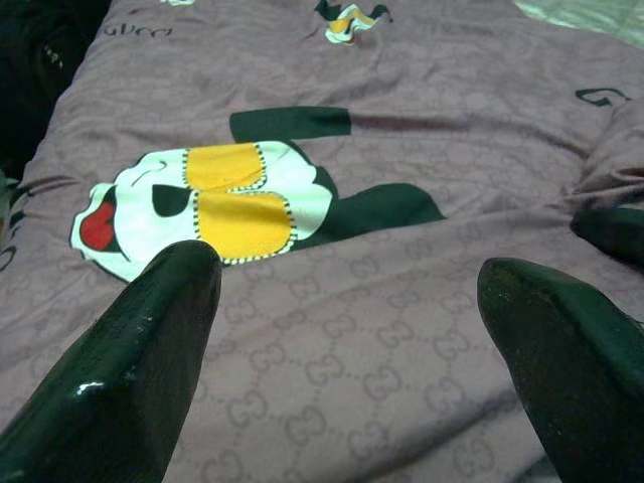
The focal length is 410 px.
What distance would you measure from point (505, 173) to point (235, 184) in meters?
0.21

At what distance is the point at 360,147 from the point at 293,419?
0.776ft

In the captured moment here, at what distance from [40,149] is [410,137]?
1.136ft

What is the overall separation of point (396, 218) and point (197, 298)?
0.660 ft

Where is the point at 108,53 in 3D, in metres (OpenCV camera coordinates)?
(-0.278, -0.242, 0.530)

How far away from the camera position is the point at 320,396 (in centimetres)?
15.8

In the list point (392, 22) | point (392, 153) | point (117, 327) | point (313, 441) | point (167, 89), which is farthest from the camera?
point (392, 22)

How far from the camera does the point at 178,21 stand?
1.975ft

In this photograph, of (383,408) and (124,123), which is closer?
(383,408)

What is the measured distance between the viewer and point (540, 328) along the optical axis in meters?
0.07

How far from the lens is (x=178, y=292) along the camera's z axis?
0.07 meters

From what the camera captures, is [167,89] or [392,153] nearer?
[392,153]

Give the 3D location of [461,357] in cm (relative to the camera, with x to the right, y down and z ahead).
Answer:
(5.9, 5.0, 17.4)

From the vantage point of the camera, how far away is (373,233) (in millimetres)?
247

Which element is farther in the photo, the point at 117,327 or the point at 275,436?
the point at 275,436

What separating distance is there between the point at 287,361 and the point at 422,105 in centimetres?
30.3

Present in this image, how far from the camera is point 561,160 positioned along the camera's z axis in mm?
324

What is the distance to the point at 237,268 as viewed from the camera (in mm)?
232

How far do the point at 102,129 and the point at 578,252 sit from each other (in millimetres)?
397

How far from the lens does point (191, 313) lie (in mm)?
80

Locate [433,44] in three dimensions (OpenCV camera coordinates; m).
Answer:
(0.131, -0.233, 0.486)

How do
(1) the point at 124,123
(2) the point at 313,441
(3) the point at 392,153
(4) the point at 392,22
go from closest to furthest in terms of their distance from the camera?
(2) the point at 313,441 < (3) the point at 392,153 < (1) the point at 124,123 < (4) the point at 392,22

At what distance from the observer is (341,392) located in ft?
0.52
